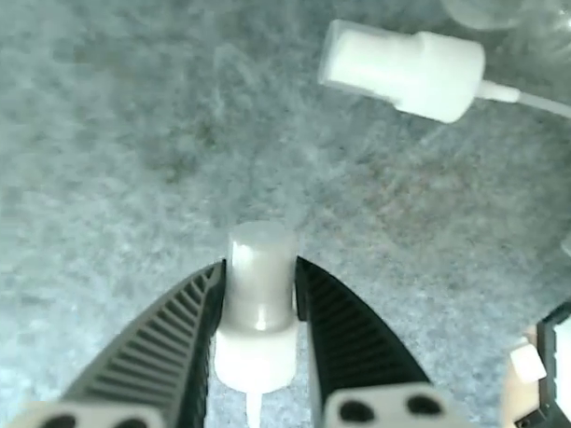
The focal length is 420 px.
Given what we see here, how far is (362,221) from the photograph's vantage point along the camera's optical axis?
173 mm

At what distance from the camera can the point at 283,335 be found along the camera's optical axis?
12.8 centimetres

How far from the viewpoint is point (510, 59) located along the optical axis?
0.483 ft

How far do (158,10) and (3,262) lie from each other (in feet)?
0.41

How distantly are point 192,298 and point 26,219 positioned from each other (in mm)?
102

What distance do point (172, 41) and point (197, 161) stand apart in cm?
4.3

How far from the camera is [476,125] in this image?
0.516ft

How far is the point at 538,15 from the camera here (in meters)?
0.14

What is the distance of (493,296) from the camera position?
0.618 ft

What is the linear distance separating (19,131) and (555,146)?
20.4cm

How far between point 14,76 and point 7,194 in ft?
0.15

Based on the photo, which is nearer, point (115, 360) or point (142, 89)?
point (115, 360)

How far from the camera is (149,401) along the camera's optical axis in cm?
7.9

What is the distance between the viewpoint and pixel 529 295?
7.46 inches

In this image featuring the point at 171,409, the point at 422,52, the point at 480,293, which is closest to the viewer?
the point at 171,409

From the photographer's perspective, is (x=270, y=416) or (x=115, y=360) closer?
(x=115, y=360)

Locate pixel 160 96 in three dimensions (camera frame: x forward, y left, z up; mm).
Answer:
(154, 46, 43)

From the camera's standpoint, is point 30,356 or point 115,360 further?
point 30,356

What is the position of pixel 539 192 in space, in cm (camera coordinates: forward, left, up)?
(16.8, -10.1, 0.9)

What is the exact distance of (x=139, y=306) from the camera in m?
0.19

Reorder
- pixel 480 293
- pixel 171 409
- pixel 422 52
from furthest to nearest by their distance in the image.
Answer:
1. pixel 480 293
2. pixel 422 52
3. pixel 171 409

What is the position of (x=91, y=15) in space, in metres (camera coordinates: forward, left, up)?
(0.145, 0.066, 0.068)

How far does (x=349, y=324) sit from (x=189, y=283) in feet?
0.15
